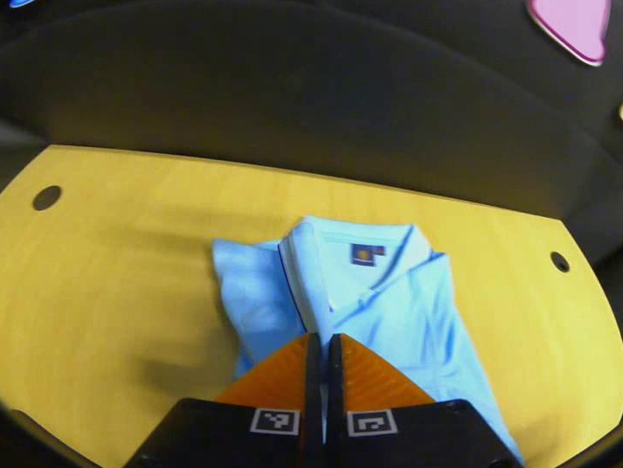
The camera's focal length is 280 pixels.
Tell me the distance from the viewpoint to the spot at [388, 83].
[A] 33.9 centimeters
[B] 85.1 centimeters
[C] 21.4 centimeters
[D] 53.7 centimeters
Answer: [C] 21.4 centimeters
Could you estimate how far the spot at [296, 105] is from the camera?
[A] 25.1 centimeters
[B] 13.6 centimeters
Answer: [A] 25.1 centimeters
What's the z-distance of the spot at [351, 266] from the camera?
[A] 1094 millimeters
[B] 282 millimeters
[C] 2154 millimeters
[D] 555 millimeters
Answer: [B] 282 millimeters
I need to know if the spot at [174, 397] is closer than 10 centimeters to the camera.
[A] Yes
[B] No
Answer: [B] No
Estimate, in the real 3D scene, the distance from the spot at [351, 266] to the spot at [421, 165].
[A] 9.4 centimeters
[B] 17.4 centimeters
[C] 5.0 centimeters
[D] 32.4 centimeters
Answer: [B] 17.4 centimeters
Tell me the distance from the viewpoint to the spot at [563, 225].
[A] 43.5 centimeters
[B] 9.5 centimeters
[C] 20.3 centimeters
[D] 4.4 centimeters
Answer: [A] 43.5 centimeters
